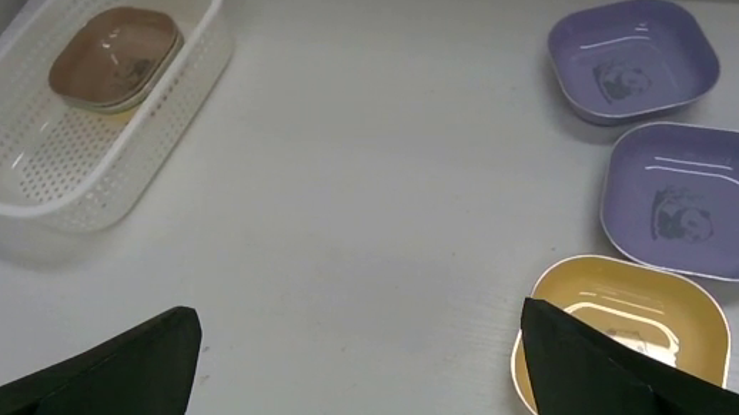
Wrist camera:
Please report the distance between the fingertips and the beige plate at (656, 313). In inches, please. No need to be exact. 15
